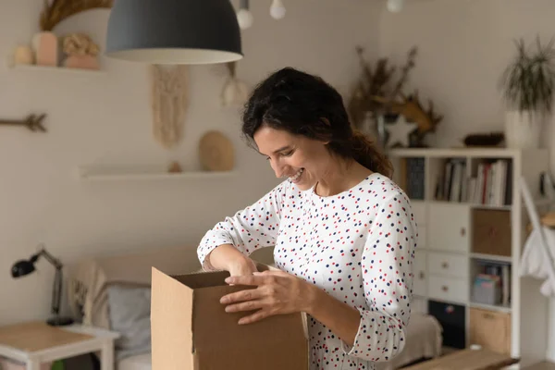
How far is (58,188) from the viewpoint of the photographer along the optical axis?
3.37 m

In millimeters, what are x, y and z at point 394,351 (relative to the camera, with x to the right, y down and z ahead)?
(212, 301, 1276)

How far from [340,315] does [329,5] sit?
3.76 meters

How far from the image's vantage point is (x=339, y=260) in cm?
136

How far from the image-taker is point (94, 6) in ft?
11.3

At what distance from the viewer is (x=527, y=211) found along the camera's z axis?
409 centimetres

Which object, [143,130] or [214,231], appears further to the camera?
[143,130]

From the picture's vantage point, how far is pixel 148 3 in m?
1.52

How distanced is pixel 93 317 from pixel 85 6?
4.90 feet

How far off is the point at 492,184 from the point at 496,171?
0.27ft

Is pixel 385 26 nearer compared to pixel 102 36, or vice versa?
pixel 102 36

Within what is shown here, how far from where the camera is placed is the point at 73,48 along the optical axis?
3285 millimetres

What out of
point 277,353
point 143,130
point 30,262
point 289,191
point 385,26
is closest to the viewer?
point 277,353

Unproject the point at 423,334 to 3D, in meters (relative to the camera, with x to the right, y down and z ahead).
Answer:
(0.80, 0.82, 3.87)

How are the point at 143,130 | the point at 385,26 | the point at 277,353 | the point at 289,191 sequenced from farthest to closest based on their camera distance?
the point at 385,26 > the point at 143,130 > the point at 289,191 > the point at 277,353

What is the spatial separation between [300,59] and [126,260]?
181cm

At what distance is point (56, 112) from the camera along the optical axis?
336cm

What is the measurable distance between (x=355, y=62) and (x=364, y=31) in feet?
0.82

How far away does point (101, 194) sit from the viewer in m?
3.54

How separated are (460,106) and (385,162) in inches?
132

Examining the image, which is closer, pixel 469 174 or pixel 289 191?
pixel 289 191

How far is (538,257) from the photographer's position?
12.7 ft

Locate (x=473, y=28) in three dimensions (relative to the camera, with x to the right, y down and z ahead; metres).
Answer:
(1.28, -1.02, 4.60)
